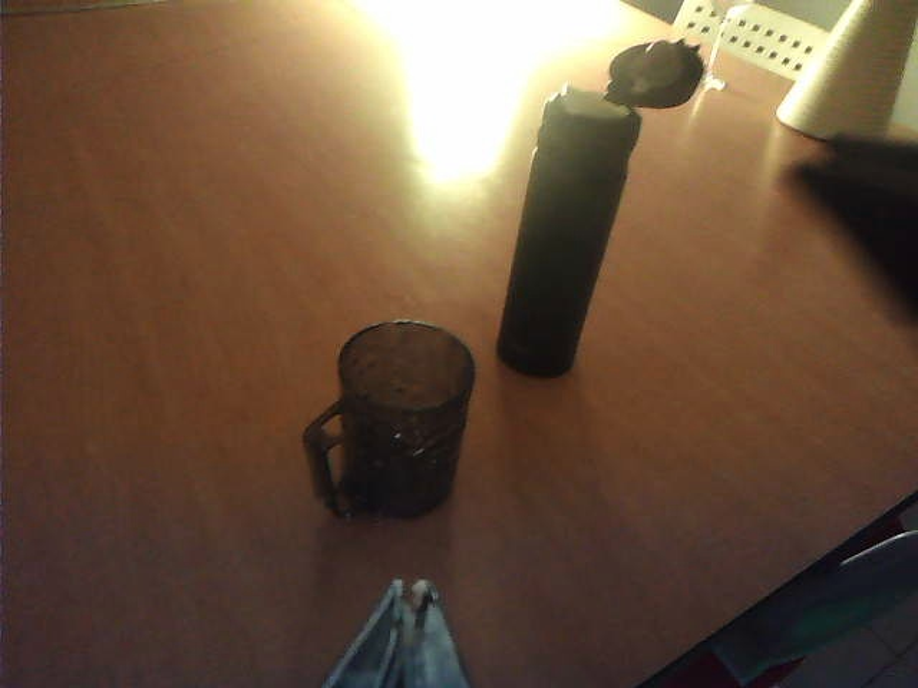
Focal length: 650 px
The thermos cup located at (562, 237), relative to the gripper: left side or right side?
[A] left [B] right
B

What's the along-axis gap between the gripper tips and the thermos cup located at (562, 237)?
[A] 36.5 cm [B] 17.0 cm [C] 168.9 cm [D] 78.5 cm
A

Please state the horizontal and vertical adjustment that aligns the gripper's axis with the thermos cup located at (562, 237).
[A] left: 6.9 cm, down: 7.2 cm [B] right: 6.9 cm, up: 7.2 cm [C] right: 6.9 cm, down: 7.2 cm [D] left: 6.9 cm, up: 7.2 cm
C

